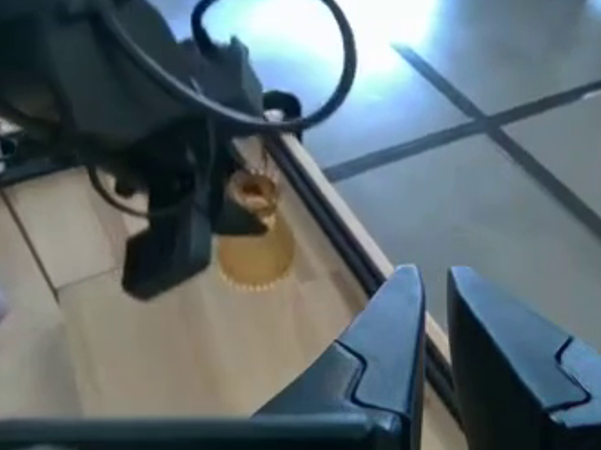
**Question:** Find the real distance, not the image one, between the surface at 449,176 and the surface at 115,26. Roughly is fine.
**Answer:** They're about 179 centimetres apart.

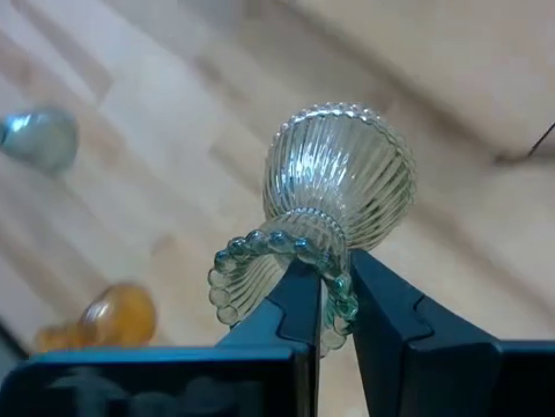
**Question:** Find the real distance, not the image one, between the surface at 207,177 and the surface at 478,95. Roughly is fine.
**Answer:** They're about 24 centimetres apart.

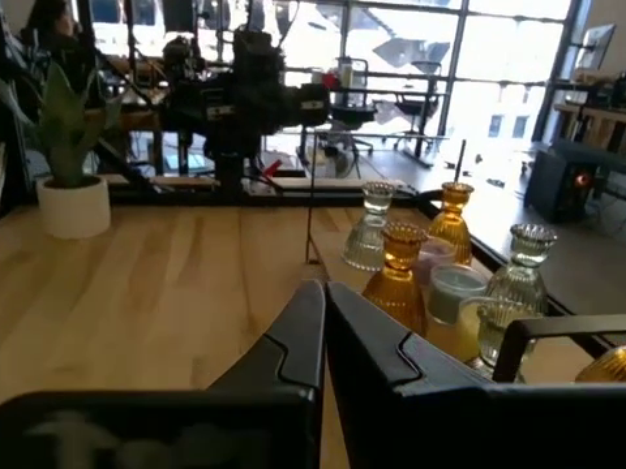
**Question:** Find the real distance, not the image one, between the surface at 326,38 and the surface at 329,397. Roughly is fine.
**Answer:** They're about 466 centimetres apart.

